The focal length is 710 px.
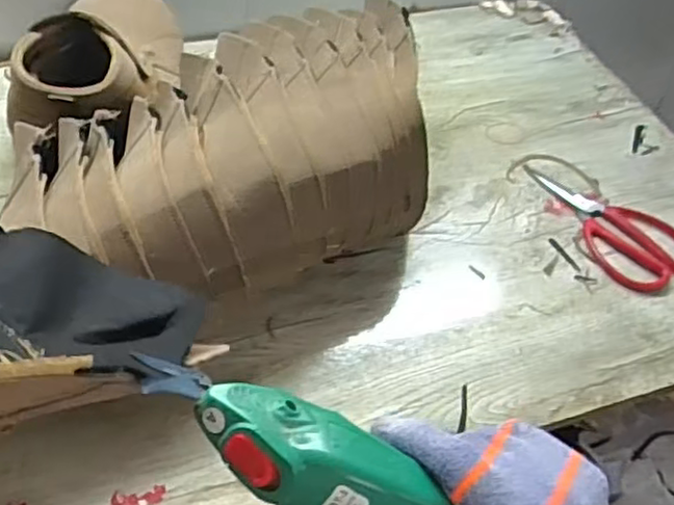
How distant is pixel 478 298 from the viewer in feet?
2.200

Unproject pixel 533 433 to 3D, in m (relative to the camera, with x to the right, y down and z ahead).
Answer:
(0.093, 0.086, 0.342)

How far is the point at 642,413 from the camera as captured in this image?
123.7cm

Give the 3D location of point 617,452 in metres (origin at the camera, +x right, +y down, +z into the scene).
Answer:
(0.453, 0.325, 1.171)

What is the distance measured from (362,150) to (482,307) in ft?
0.641

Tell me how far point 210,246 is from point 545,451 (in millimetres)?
275

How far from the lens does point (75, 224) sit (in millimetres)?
473

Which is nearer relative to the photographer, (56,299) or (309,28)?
(56,299)

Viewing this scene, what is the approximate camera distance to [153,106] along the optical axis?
59.3cm

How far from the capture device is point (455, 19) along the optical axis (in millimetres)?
1031

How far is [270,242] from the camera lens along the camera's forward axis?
1.799 ft

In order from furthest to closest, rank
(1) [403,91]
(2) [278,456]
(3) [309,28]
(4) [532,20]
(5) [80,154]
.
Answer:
1. (4) [532,20]
2. (3) [309,28]
3. (1) [403,91]
4. (5) [80,154]
5. (2) [278,456]

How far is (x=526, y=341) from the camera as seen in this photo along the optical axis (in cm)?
64.3

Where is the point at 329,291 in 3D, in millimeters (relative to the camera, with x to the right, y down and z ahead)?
(-7, 36, 655)

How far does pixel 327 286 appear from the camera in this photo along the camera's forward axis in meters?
0.659

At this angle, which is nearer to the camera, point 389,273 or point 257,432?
point 257,432

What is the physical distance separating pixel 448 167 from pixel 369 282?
0.647 ft

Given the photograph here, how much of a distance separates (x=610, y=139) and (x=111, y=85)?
0.589 meters

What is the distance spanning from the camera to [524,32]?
1.019 meters

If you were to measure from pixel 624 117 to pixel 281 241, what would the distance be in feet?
1.817

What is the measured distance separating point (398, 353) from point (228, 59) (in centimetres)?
30.3

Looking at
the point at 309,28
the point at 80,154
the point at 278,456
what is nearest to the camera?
the point at 278,456

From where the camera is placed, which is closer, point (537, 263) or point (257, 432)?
point (257, 432)
